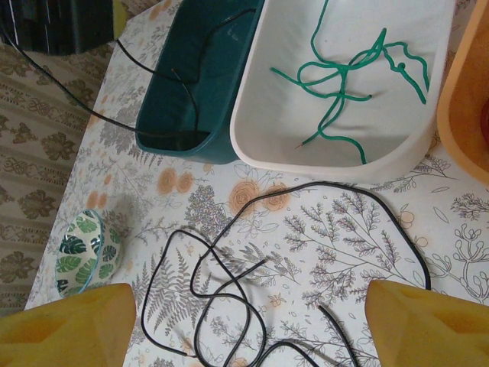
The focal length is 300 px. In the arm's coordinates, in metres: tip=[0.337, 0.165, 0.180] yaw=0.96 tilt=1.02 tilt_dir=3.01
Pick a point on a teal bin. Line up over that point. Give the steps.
Teal bin: at (166, 111)
Spot straight below the gripper: (387, 304)
Gap right in the picture ≈ -0.224 m
Gap up in the picture ≈ 0.252 m
Picture right, in the arm's axes = (cos(yaw), sin(yaw)) = (cos(0.96), sin(0.96)) = (0.574, 0.819)
Picture up, in the arm's axes = (-sin(yaw), cos(yaw)) = (-0.819, 0.574)
Move = gap right · picture right + gap up · picture up = -0.224 · (0.574, 0.819) + 0.252 · (-0.819, 0.574) = (-0.335, -0.039) m
Goal = tip + move = (0.337, 0.165) + (-0.335, -0.039) = (0.002, 0.126) m
Length of the move = √((-0.335)² + (-0.039)²) = 0.337 m
Lined up already (within 0.02 m)? 0.337 ≥ 0.02, so no
